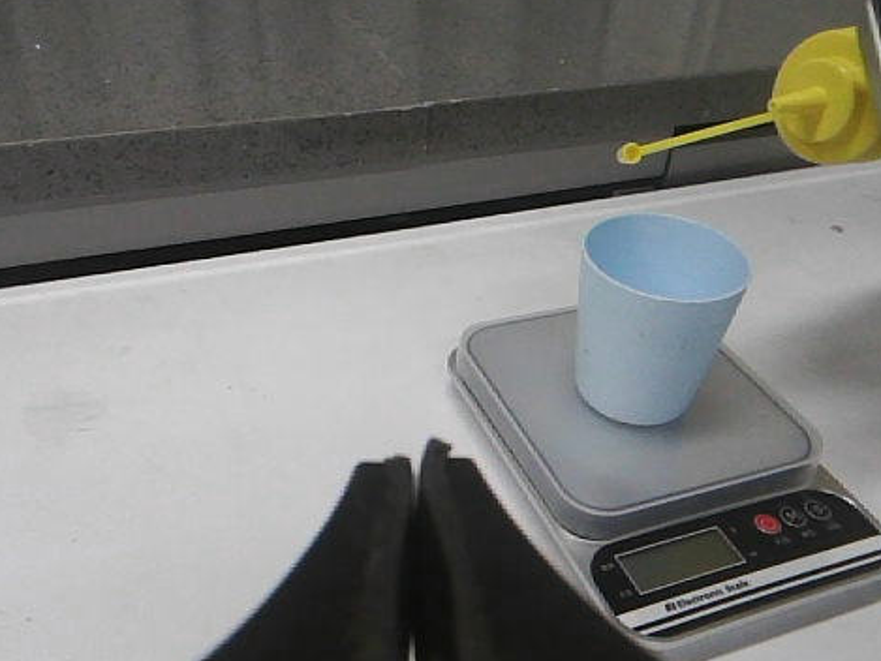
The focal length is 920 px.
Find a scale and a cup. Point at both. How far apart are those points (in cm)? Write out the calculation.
Scale: at (705, 528), depth ≈ 41.6 cm
Cup: at (664, 278), depth ≈ 45.7 cm
Offset across the image ≈ 11.4 cm
Depth offset = 45.7 - 41.6 = 4.1 cm
Total distance = √(offset across the image² + depth offset²) = √(11.4² + 4.1²) = 12.1 cm
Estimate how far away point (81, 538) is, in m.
0.418
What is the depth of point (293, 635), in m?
0.077
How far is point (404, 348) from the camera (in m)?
0.548
